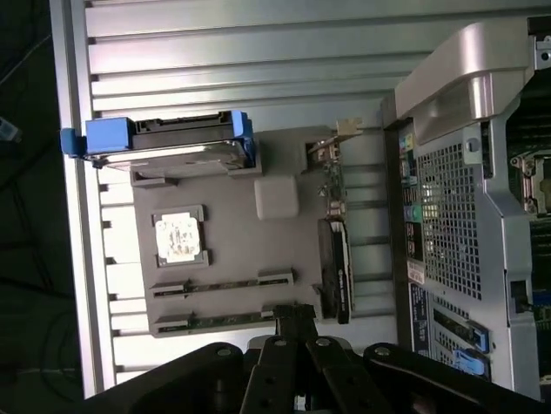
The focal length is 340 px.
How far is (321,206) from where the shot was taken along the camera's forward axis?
1.174 ft

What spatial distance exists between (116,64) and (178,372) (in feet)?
1.226

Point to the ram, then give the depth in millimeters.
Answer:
[221,284], 355 millimeters

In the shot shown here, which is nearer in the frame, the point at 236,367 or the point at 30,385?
the point at 236,367

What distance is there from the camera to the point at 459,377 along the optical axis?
87mm

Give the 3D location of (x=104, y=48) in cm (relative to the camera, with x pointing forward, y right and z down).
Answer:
(36.9, -18.5, -17.1)

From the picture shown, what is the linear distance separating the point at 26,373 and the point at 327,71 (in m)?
1.452

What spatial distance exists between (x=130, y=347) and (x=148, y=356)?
0.023 metres

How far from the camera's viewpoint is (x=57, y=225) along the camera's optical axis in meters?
1.162

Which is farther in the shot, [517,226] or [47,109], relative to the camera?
[47,109]

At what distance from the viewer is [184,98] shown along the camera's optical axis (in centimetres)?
37.2

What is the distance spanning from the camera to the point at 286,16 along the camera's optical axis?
37.3 cm

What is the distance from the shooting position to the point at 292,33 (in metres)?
0.373

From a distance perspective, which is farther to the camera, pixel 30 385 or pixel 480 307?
pixel 30 385

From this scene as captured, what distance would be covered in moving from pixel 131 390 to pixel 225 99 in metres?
0.335

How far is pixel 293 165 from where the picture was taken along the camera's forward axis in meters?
0.360

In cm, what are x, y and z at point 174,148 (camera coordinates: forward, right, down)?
(21.7, -6.4, -3.7)

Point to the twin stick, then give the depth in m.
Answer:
(226, 319), 0.361 m

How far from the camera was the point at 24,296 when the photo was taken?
1177 mm
